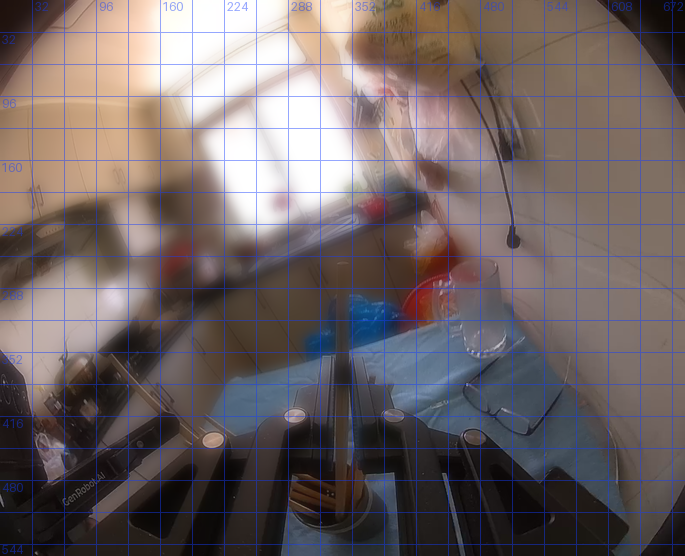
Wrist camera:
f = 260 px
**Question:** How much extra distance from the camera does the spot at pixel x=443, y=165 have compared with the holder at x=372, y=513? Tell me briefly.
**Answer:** by 29.1cm

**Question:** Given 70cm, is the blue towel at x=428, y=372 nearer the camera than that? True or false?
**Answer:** true

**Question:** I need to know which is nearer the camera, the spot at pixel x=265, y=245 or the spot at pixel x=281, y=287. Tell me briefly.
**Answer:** It looks like the spot at pixel x=281, y=287 is nearer.

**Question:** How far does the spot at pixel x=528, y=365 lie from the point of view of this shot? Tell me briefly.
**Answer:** 32.6cm from the camera.

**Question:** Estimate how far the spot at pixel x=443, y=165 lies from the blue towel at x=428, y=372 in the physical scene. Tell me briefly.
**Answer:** About 42.9cm, straight-line.

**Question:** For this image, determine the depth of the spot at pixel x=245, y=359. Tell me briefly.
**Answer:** The camera is 170.6cm from the spot at pixel x=245, y=359.

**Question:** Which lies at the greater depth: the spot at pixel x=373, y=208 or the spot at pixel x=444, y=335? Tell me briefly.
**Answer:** The spot at pixel x=373, y=208, it's more distant.

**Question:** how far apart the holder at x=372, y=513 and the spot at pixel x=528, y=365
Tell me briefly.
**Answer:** roughly 31.5cm

